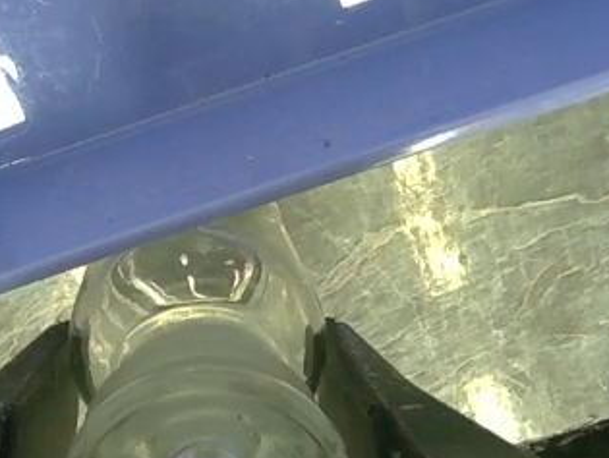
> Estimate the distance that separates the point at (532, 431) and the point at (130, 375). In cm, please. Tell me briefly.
approx 14.5 centimetres
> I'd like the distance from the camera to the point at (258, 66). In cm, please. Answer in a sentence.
It's 16.3 centimetres away.
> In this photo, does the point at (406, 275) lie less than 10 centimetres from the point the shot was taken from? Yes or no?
No
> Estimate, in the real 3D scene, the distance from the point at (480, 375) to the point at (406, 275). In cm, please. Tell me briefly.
Roughly 3.7 centimetres in a straight line.
